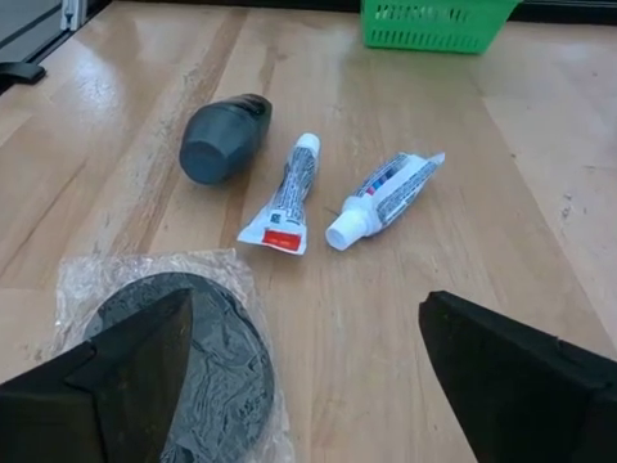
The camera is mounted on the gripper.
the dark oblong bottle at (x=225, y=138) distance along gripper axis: 0.154 m
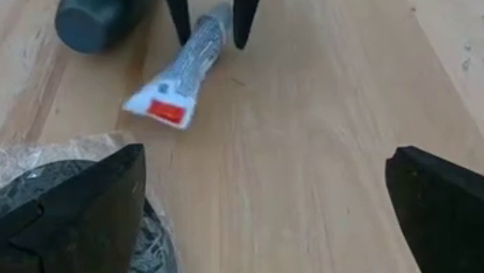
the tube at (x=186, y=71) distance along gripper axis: 0.125 m
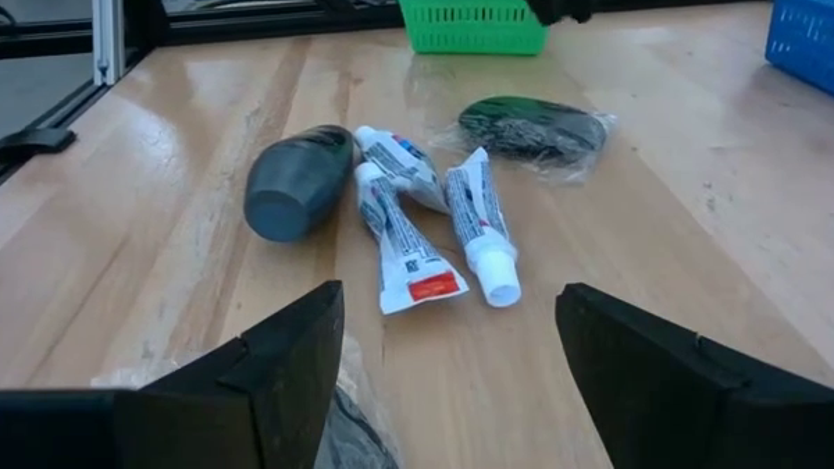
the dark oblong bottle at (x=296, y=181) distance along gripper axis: 0.108 m
